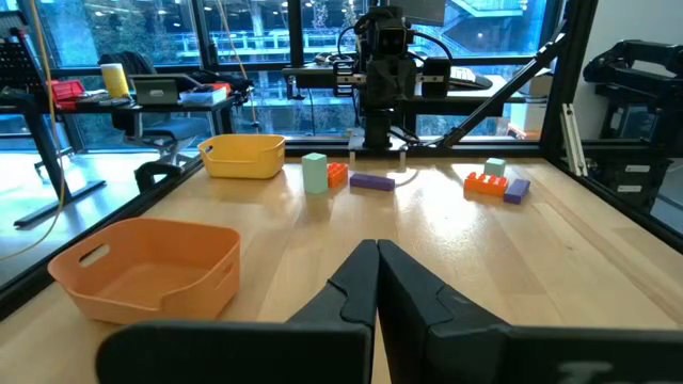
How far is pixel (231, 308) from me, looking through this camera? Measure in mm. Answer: 340 mm
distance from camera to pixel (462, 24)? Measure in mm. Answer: 3127 mm
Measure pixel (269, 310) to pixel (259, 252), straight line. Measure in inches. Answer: 3.9 in
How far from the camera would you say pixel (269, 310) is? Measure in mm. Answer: 345 mm
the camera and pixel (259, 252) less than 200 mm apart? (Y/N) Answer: N
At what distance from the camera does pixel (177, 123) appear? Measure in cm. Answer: 295.9 cm
